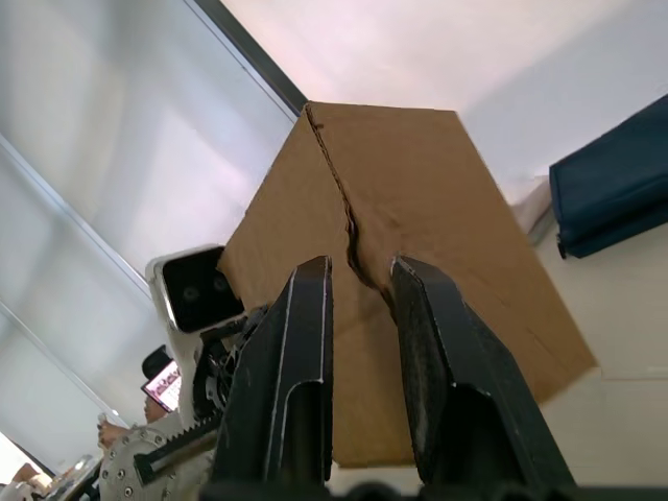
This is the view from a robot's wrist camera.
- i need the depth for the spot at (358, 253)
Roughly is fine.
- Depth: 11 centimetres.
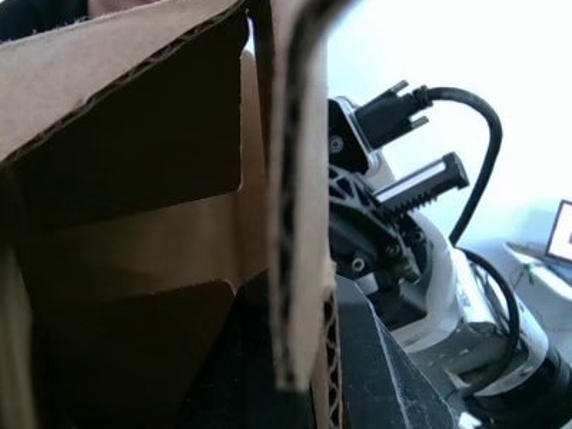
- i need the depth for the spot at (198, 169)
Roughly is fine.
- Depth: 12 centimetres.
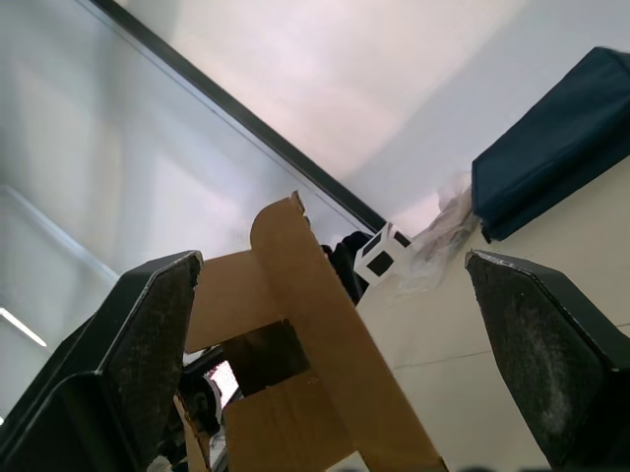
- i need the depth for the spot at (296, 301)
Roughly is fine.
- Depth: 11 centimetres.
